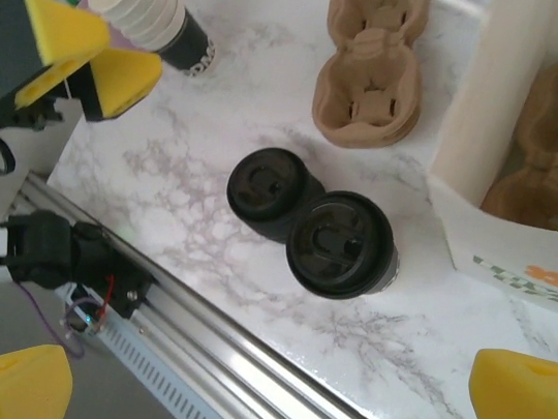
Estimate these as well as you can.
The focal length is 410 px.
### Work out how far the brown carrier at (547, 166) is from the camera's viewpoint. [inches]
approximately 14 in

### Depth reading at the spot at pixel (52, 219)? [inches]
approximately 20 in

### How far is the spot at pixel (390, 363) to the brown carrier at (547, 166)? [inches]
approximately 9 in

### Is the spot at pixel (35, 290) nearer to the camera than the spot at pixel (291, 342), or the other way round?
the spot at pixel (291, 342)

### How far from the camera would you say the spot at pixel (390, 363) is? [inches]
approximately 15 in

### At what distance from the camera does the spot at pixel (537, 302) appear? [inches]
approximately 13 in

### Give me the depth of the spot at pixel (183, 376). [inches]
approximately 19 in

